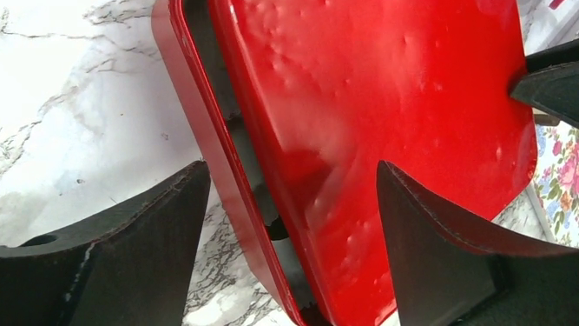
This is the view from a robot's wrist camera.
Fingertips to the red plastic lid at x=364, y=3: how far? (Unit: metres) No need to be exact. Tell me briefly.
It measures 0.08m.
